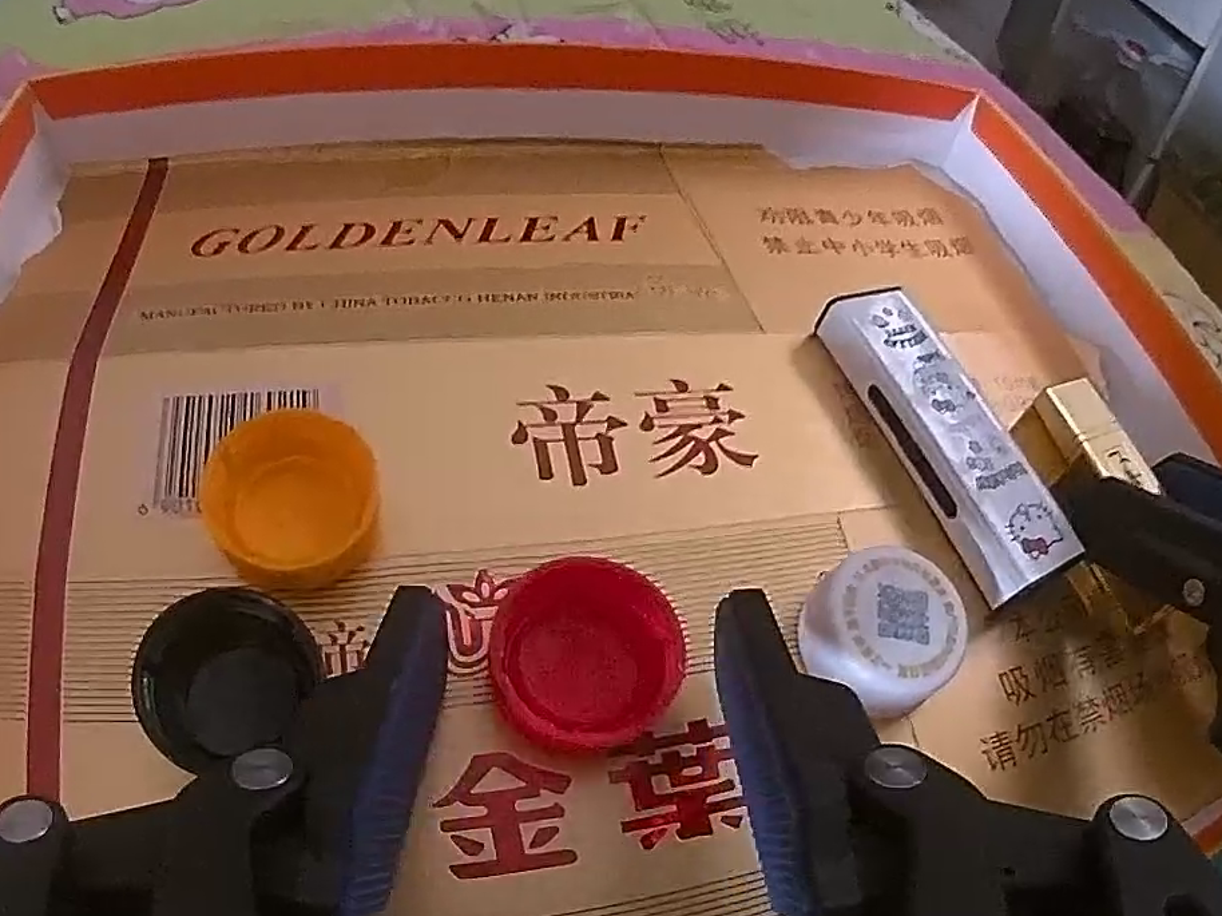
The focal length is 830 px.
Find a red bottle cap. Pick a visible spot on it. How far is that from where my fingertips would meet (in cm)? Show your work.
Where the fingertips would meet: pixel (584, 611), depth ≈ 13.1 cm
Red bottle cap: pixel (590, 651), depth ≈ 12.8 cm
Ahead = object depth − fingertip depth = 12.8 − 13.1 = -0.3 cm
Right of the fingertips ≈ 0.1 cm
Down from the fingertips ≈ 0.6 cm
Straight-line distance = √(ahead² + right² + down²) = √((-0.3)² + 0.1² + 0.6²) = 0.7 cm
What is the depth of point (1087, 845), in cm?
6.6
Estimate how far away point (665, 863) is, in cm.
11.3
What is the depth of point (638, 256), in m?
0.203
